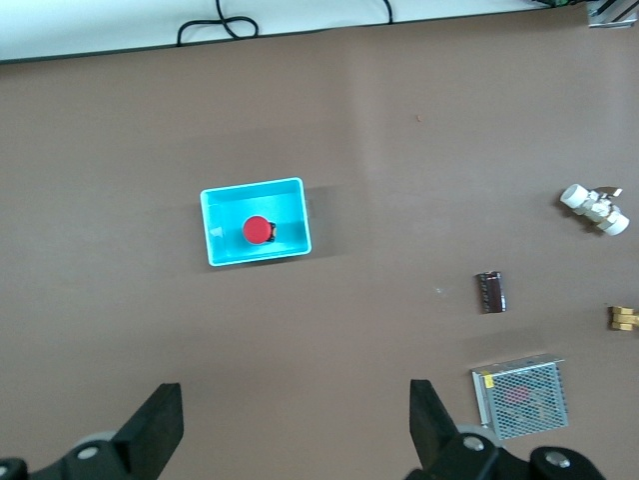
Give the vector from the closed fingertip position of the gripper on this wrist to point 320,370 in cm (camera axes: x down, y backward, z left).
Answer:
(13.6, -44.3, -0.8)

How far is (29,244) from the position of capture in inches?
24.00

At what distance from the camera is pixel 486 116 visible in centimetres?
61.6

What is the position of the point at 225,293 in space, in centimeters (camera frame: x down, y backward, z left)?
(7.7, -61.0, 15.4)

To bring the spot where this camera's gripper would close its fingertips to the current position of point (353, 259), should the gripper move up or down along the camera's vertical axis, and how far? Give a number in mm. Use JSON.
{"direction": "up", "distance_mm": 38}

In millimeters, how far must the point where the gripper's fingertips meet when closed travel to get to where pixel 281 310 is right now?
450

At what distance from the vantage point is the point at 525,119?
616 mm

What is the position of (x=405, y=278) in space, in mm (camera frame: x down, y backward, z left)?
(54, -611, -131)

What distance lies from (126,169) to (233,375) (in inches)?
14.48

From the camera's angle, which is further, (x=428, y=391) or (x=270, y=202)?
(x=270, y=202)

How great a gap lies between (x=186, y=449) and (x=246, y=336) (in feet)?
0.659

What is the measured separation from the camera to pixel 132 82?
24.23 inches

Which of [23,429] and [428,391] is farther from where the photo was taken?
[23,429]

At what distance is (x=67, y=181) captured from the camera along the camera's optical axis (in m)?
0.612

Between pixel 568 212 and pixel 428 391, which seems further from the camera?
pixel 568 212

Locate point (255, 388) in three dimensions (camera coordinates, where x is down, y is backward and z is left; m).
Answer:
(0.226, -0.606, 0.106)

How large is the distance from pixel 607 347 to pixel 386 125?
497 millimetres

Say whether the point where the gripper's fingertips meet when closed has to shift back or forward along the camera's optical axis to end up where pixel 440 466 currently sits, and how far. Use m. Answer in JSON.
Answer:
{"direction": "back", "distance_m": 0.070}

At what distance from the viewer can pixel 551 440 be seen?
1.985 feet

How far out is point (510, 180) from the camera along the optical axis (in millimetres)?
614

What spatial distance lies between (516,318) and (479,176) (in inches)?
9.15

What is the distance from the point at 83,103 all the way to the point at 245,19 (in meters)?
0.292

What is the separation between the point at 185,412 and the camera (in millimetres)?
605

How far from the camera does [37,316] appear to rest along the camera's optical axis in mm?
608

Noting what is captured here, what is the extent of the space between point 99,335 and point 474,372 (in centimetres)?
59.4
